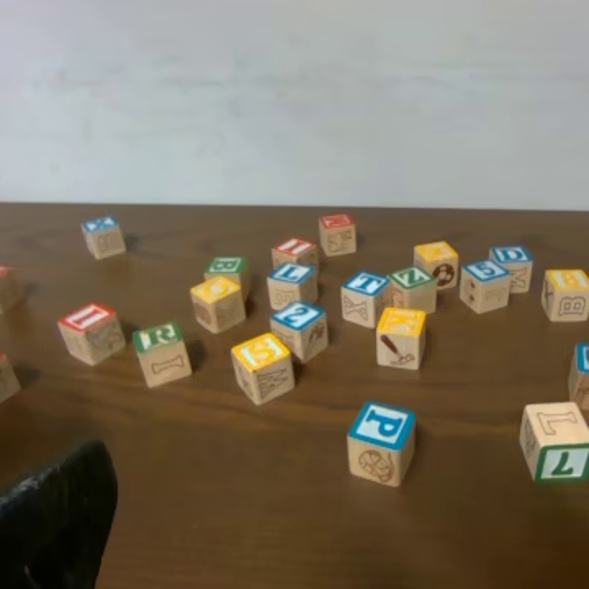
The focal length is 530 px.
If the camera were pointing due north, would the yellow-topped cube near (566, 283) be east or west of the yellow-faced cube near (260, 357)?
east
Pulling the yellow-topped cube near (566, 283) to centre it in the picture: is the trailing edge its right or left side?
right
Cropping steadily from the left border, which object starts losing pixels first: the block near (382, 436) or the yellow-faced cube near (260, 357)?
the yellow-faced cube
